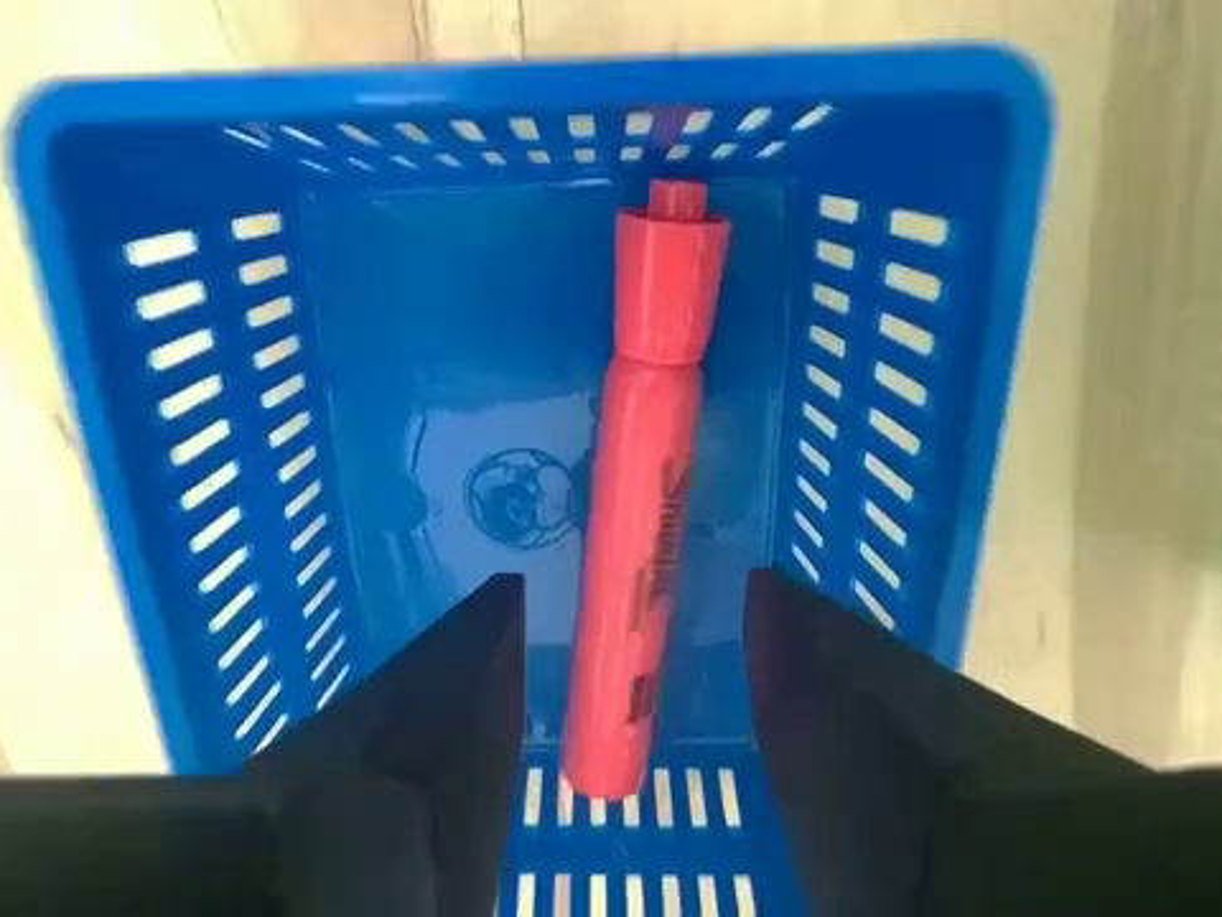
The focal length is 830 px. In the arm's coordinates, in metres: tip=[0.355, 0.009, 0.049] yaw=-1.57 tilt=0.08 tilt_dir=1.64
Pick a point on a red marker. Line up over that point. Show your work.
Red marker: pixel (640, 510)
Going straight down, the gripper lands at: (636, 499)
Error right in the image ≈ 0.000 m
Error up in the image ≈ -0.002 m
Image right, in the arm's axes = (cos(yaw), sin(yaw)) = (cos(-1.57), sin(-1.57)) = (0.001, -1.000)
Image up, in the arm's axes = (-sin(yaw), cos(yaw)) = (1.000, 0.001)
Move = error right × image right + error up × image up = 0.000 × (0.001, -1.000) + (-0.002) × (1.000, 0.001) = (-0.002, 0.000) m
Target = tip + move = (0.355, 0.009) + (-0.002, 0.000) = (0.353, 0.009) m
Length of the move = √((-0.002)² + 0.000²) = 0.002 m
Lined up before moving (within 0.02 m)? 0.002 < 0.02, so yes
